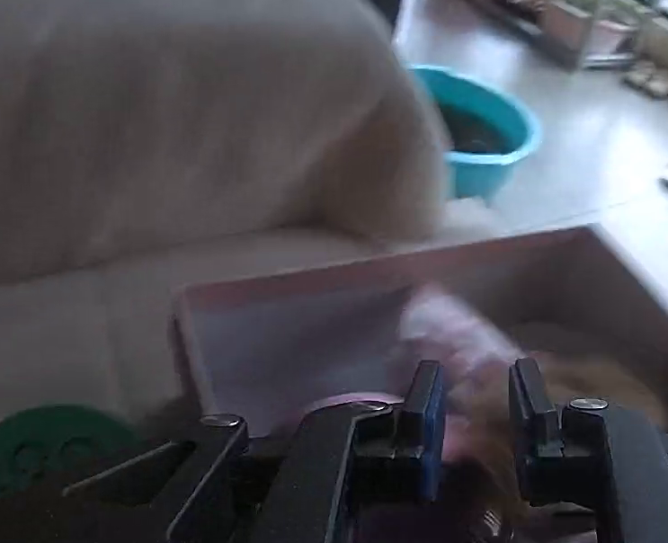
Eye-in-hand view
Q1. Give an estimate of the distance between pixel (x=359, y=313) and pixel (x=289, y=523). (in cm) A rough figure will do. Leave out the unit.
A1. 17

Q2. Tell me the distance between pixel (x=402, y=300) and pixel (x=565, y=0). (in cm) A rough figure will do. Leave out the unit.
A2. 205

Q3. How far apart are pixel (x=83, y=507) and pixel (x=469, y=81) in real space, point to point? (in cm) A rough figure will do. Leave out the unit.
A3. 139

